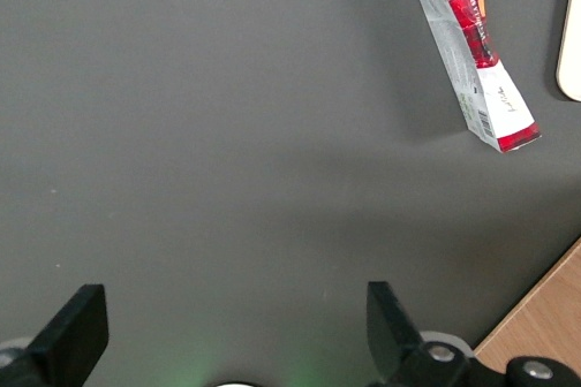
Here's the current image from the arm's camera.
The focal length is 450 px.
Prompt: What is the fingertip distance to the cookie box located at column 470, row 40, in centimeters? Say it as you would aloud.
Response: Thirty-five centimetres.

